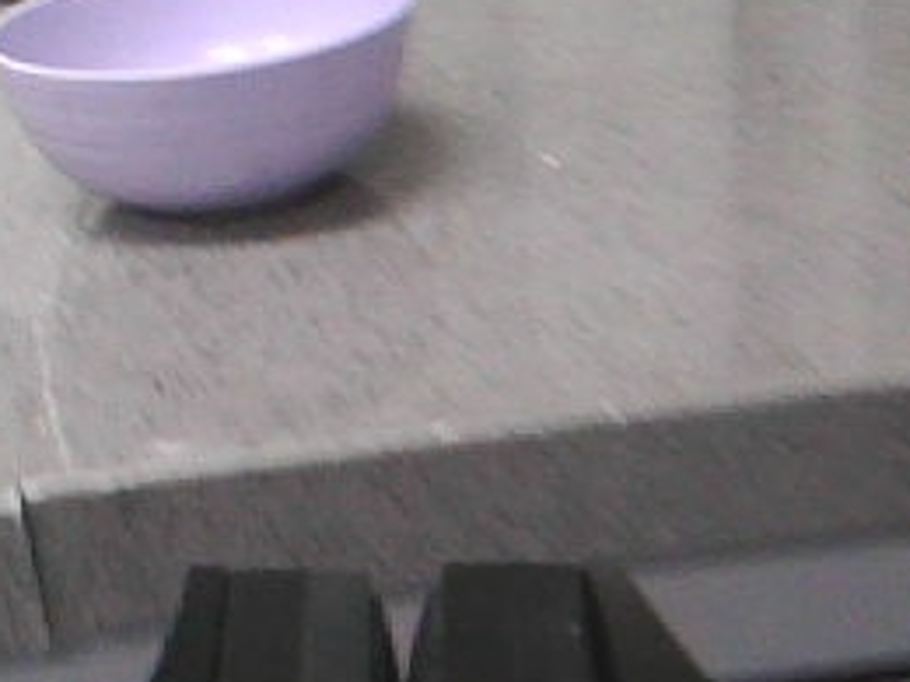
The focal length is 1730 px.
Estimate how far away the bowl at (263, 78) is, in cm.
50.8
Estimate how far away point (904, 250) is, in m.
0.461
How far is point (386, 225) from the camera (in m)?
0.513
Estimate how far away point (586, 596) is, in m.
0.112
